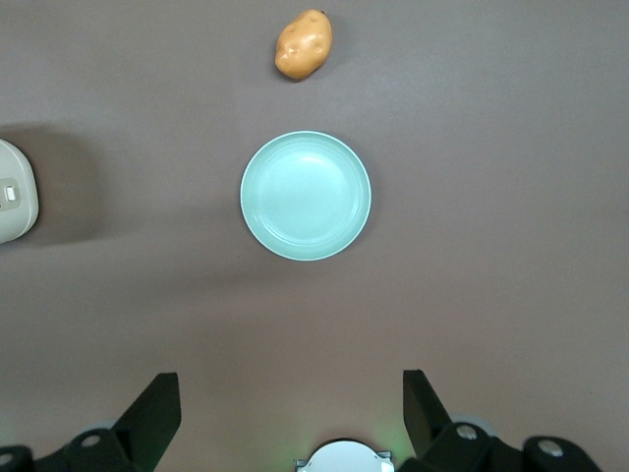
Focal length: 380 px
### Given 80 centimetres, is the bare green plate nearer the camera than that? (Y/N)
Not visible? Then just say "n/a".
Y.

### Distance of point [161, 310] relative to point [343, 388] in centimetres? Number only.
34.4

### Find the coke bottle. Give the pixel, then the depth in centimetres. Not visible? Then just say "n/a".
n/a

